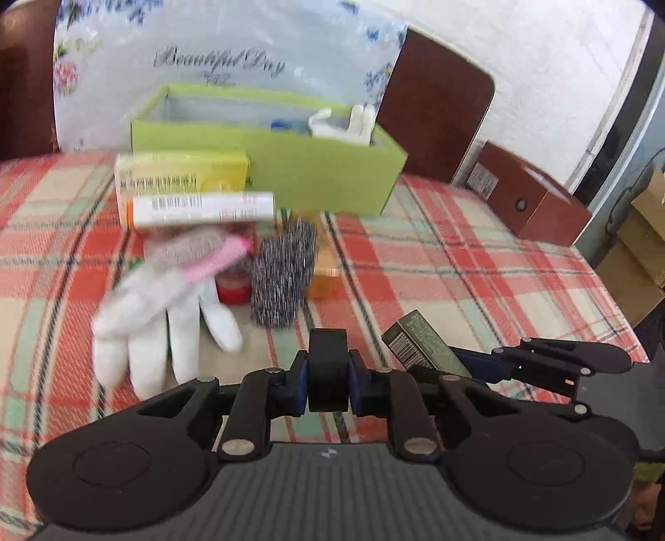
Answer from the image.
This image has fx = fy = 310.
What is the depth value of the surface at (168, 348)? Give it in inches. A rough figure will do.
7 in
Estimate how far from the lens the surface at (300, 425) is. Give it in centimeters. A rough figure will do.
18 cm
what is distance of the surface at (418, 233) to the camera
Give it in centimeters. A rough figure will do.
39 cm
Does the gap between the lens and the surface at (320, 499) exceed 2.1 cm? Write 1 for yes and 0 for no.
1
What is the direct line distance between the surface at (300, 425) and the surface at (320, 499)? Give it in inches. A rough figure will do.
6 in
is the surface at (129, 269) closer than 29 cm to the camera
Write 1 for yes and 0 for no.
1
